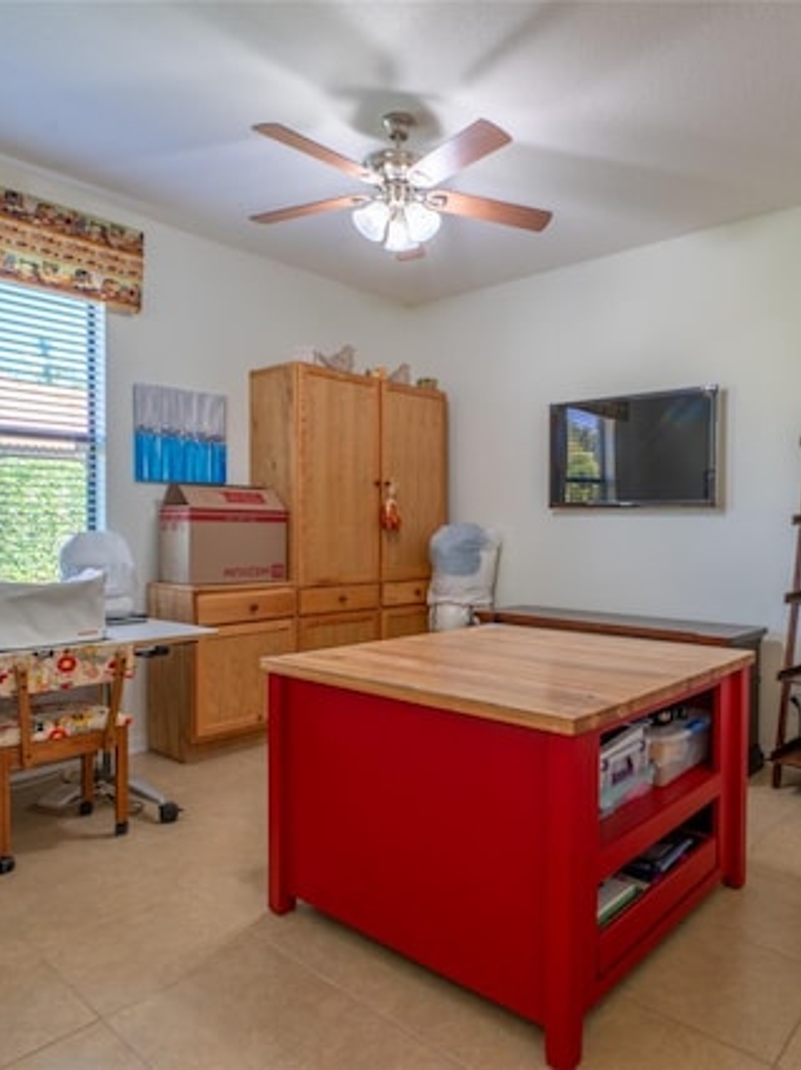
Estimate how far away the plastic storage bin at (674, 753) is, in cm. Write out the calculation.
Endpoints: (705, 713), (655, 784)
Real size ≈ 25.8 cm
Apparent size = √((705 - 655)² + (784 - 713)²) = 87 px
Focal length ≈ 710 px
Depth = focal length × real size / apparent size = 710 × 25.8 / 87 = 210.6 cm
